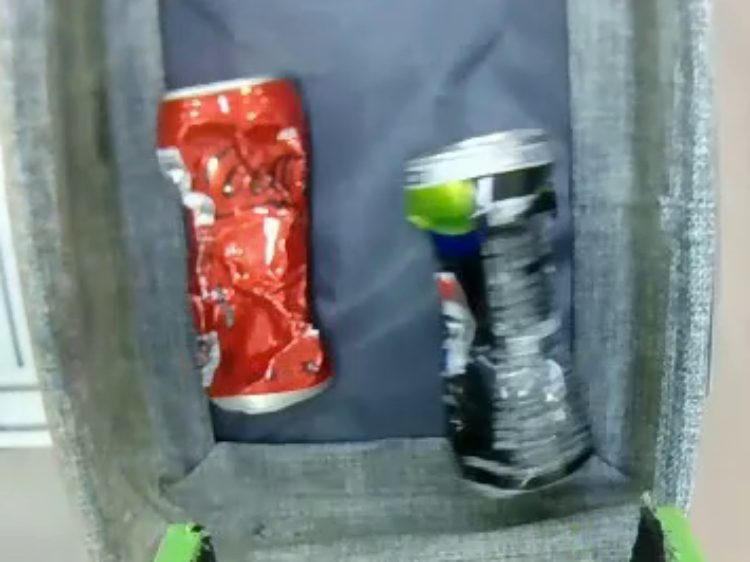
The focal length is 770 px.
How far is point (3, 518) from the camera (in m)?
1.32
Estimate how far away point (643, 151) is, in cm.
27.5
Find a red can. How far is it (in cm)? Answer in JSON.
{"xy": [231, 136], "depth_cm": 26.7}
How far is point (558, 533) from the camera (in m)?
0.29
